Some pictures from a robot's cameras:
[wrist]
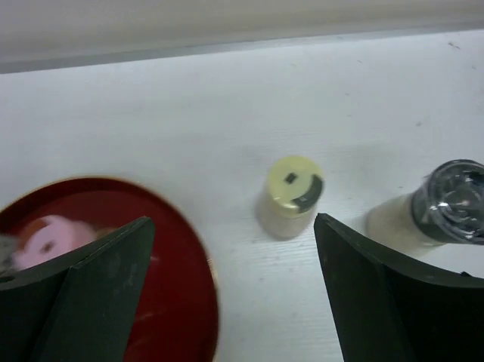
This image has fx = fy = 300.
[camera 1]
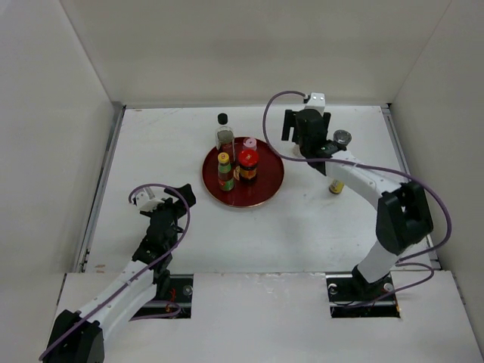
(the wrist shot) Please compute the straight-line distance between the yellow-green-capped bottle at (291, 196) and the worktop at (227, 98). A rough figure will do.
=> 21 centimetres
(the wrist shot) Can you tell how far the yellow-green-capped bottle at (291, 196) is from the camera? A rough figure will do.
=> Roughly 24 centimetres from the viewpoint.
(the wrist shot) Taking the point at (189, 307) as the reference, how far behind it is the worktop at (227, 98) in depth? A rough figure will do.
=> 8 centimetres farther.
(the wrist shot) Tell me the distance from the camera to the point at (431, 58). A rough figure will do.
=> It's about 40 centimetres away.
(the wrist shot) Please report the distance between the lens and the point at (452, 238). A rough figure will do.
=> I'd say 21 centimetres.
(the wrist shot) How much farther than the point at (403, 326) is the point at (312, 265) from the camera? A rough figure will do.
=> The point at (312, 265) sits 26 centimetres further back.
